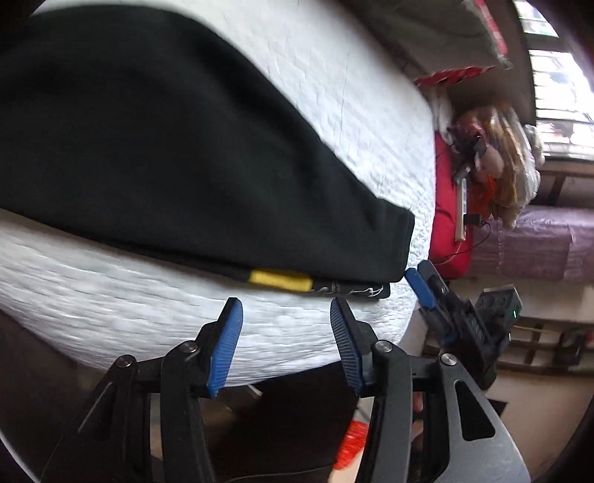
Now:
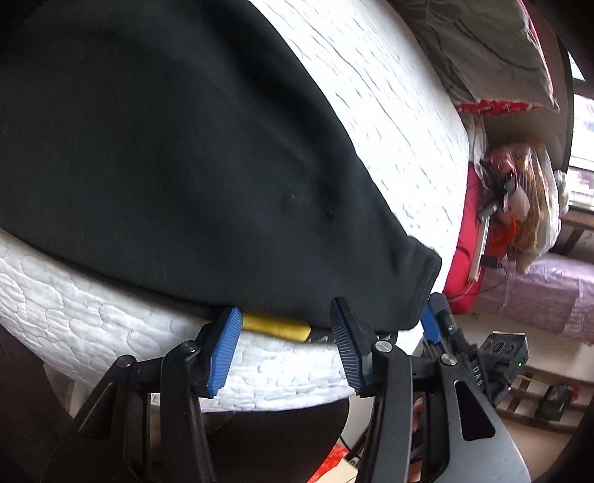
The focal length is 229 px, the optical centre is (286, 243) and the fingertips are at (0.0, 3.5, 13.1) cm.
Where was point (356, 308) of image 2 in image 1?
[346, 263]
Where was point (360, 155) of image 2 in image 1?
[324, 140]
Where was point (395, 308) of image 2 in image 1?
[380, 259]
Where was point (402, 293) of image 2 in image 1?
[383, 246]
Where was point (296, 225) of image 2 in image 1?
[285, 200]
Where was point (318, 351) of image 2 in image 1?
[322, 303]
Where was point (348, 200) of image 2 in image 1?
[321, 173]
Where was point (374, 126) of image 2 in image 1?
[334, 113]
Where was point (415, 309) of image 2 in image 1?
[399, 260]
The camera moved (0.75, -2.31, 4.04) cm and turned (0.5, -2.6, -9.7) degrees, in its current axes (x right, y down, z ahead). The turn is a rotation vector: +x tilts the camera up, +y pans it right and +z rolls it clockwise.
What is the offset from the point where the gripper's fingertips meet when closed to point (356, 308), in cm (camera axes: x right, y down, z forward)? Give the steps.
In image 1: (346, 263)
Lens distortion: too large to triangulate
Depth by eye ≈ 16.4 cm
Right of the camera ≈ 5.3 cm
Down from the camera ≈ 4.9 cm
From the fingertips = (right, down, depth) - fingertips = (5.3, 4.9, 16.4) - (0.0, 3.5, 13.1) = (5.3, 1.4, 3.3) cm
Would closing now pinch that exact spot? no
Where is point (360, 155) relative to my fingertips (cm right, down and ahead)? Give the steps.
In image 1: (324, 140)
Lens distortion: small
Without the rotation = (324, 140) rotated by (-0.5, 2.6, 9.7) degrees = (351, 150)
Shift in x = 351 - 360 = -9 px, too small to triangulate
Depth by eye ≈ 16.0 cm
Right of the camera ≈ 5.7 cm
Down from the camera ≈ -6.7 cm
From the fingertips = (right, down, depth) - fingertips = (5.7, -6.7, 16.0) - (0.0, 3.5, 13.1) = (5.7, -10.2, 2.9) cm
Would closing now pinch that exact spot? no
